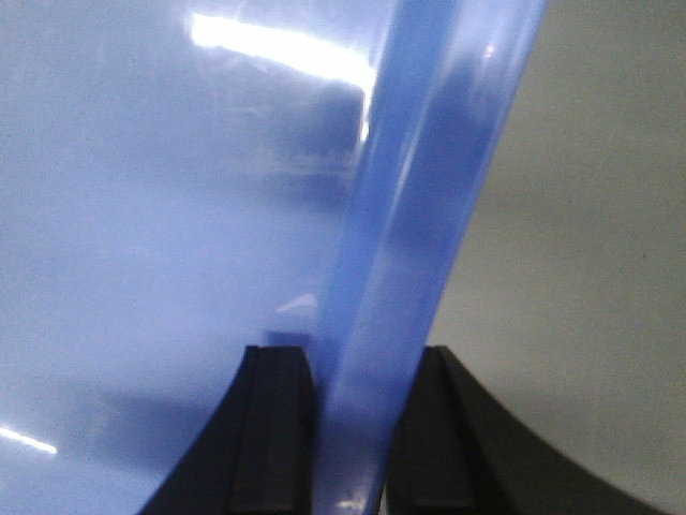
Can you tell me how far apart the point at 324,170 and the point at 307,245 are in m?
0.02

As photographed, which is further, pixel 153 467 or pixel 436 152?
pixel 153 467

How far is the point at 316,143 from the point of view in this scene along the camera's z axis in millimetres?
124

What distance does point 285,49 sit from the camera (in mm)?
118

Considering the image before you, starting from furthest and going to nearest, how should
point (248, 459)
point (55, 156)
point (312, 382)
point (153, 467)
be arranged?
point (153, 467), point (55, 156), point (312, 382), point (248, 459)

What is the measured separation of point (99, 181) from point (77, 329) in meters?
0.04

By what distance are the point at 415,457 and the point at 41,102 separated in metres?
0.11

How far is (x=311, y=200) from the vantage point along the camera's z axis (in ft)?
0.41

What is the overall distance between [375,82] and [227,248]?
0.174ft

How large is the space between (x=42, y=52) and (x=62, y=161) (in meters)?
0.03

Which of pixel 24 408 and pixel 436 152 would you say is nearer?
pixel 436 152

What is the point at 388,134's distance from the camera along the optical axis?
11.9 centimetres

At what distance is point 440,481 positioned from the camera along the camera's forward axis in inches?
2.97

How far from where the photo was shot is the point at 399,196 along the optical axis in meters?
0.10

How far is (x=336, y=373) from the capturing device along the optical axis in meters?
0.10

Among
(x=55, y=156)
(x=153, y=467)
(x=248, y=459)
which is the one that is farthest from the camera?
(x=153, y=467)

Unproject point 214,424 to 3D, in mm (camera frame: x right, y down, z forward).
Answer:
(-20, 29, 82)

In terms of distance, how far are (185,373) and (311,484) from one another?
60 millimetres

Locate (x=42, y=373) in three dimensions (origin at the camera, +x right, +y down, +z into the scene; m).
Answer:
(-0.079, 0.035, 0.141)

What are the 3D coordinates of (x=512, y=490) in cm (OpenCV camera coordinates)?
(2.0, 2.9, 6.2)

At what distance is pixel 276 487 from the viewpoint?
0.07 m

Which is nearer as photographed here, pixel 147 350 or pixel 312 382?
pixel 312 382

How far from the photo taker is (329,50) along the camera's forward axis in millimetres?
118
